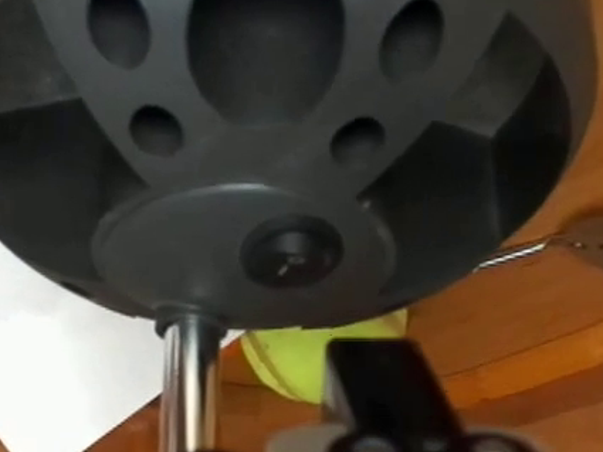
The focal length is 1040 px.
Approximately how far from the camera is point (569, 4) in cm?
22.8

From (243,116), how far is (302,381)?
19.6cm

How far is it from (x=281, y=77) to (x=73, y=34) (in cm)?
4.2

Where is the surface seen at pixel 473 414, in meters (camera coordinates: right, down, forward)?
(0.084, 0.094, 0.526)

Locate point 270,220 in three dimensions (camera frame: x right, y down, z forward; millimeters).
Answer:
(-7, -1, 222)

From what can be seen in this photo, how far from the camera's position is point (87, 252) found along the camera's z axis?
0.261 m

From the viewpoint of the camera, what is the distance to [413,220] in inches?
11.05

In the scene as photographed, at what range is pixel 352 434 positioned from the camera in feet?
0.432

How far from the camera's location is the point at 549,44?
22.3cm

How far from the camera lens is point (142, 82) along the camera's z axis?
7.97 inches

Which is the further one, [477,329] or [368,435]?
[477,329]

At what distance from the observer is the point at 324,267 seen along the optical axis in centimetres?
23.4

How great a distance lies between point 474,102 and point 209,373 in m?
0.106

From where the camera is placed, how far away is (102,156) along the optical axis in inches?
9.31

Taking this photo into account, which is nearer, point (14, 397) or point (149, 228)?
point (149, 228)

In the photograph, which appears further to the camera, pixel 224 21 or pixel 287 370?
pixel 287 370

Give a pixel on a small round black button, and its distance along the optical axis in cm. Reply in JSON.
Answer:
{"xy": [291, 251], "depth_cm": 22.5}

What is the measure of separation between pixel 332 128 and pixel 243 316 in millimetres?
65
